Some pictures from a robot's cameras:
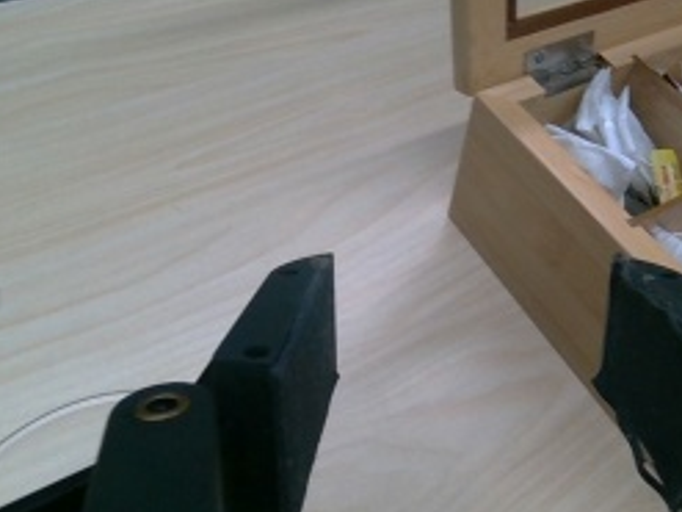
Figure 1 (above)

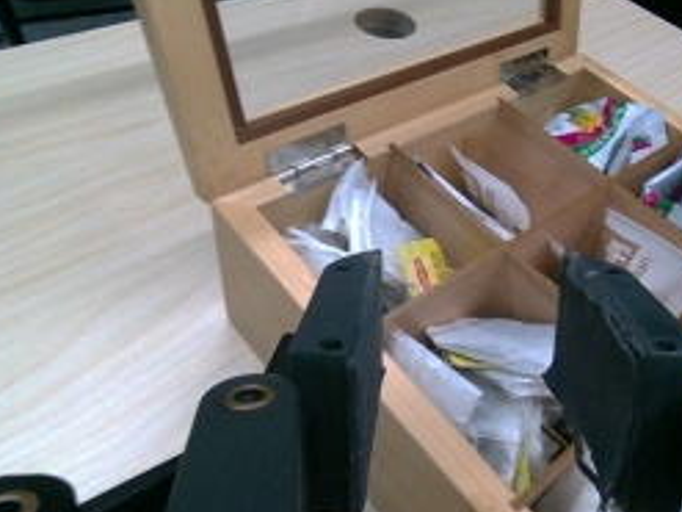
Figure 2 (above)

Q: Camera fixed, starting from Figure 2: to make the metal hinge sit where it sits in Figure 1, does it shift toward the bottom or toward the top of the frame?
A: toward the top
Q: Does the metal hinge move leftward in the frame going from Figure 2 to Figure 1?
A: no
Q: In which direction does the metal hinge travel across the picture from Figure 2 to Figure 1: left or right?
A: right
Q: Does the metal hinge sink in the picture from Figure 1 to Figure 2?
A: yes
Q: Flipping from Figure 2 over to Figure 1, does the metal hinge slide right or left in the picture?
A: right
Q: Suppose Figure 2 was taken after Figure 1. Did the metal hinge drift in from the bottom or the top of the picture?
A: the top
